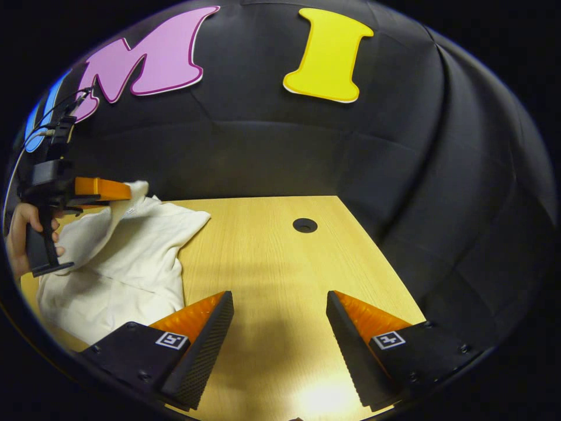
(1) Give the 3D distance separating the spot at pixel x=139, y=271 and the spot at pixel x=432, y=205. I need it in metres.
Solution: Straight line: 0.701 metres.
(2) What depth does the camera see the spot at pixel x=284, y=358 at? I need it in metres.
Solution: It's roughly 0.162 metres from the lens.
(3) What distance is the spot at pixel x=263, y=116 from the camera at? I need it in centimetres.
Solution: It's 33.5 centimetres away.
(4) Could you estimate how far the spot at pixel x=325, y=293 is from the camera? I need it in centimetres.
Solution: The spot at pixel x=325, y=293 sits about 25.7 centimetres away.
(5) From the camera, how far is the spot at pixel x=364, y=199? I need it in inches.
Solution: About 21.1 inches from the camera.
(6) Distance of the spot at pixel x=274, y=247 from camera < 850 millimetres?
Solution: Yes
